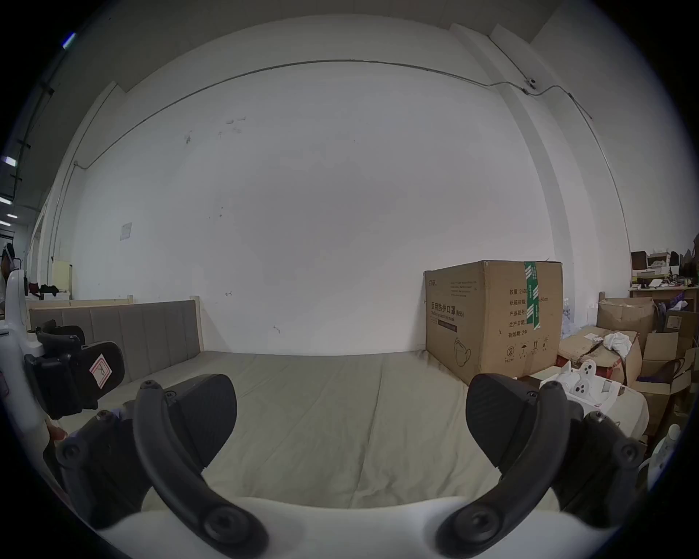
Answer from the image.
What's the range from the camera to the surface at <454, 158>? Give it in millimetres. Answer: 1272 mm
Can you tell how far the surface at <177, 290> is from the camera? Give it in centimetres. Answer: 118.9 cm
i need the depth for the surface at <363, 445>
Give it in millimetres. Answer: 414 mm
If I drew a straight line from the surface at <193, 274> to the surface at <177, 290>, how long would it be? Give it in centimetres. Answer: 21.2 cm
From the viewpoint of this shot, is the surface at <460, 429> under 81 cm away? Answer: yes
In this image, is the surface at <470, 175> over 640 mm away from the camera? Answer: yes
